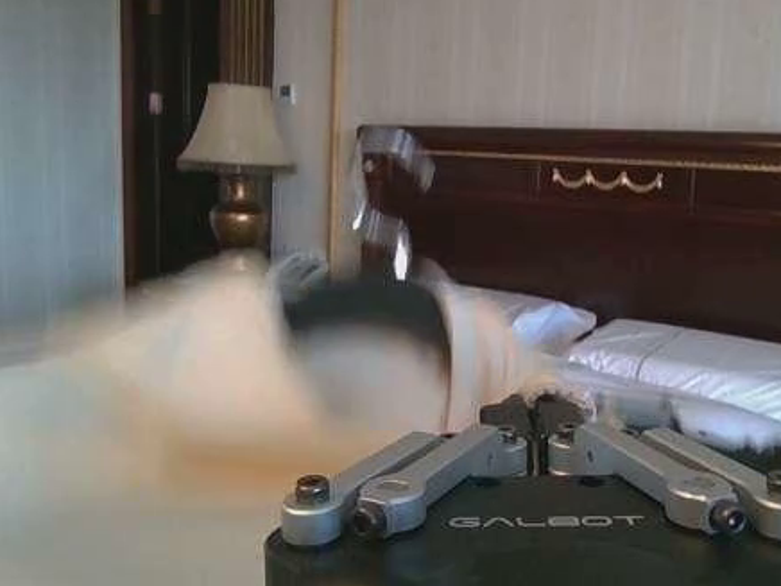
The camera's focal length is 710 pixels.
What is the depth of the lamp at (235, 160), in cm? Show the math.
Physical size ≈ 56.0 cm
Edges: (210, 221), (267, 87)
Size in pixels = √((267 − 210)² + (221 − 87)²) = 146 px
Depth = focal length × physical size ÷ size in pixels = 710 × 56.0 ÷ 146 = 272.3 cm
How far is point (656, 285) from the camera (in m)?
2.008
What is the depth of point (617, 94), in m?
2.076
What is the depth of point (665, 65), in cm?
199.1
